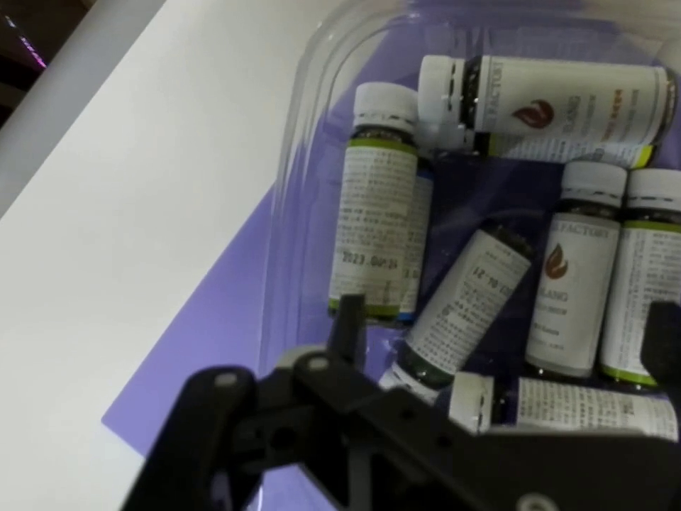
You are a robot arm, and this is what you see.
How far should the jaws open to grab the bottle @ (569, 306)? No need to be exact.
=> Around 2 centimetres
